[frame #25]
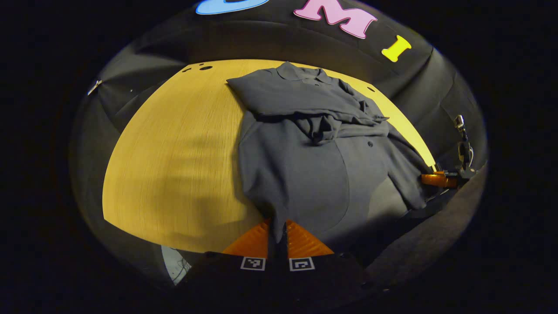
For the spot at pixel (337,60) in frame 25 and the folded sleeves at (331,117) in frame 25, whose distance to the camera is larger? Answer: That would be the spot at pixel (337,60) in frame 25.
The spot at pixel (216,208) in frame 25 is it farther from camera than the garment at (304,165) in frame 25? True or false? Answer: False
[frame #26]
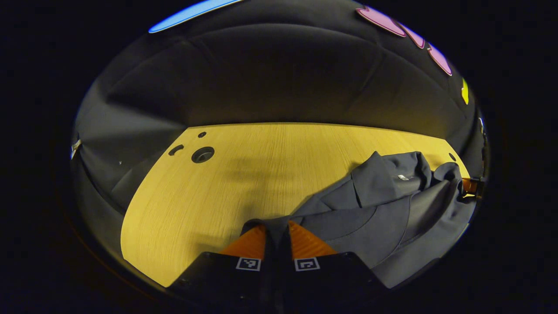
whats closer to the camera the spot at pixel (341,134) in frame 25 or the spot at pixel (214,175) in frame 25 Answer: Should be the spot at pixel (214,175) in frame 25.
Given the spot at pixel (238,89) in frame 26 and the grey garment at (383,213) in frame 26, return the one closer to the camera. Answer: The closer one is the grey garment at (383,213) in frame 26.
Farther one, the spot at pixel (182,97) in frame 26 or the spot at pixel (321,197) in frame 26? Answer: The spot at pixel (182,97) in frame 26.
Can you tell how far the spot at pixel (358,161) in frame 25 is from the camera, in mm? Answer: I'd estimate 216 mm.
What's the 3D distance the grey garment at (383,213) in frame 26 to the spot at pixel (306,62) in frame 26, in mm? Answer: They're about 294 mm apart.
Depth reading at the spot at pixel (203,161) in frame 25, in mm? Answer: Around 185 mm.
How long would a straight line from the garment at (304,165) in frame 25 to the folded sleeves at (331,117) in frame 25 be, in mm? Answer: About 123 mm, straight-line.
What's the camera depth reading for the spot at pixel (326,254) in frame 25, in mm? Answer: The camera is 64 mm from the spot at pixel (326,254) in frame 25.
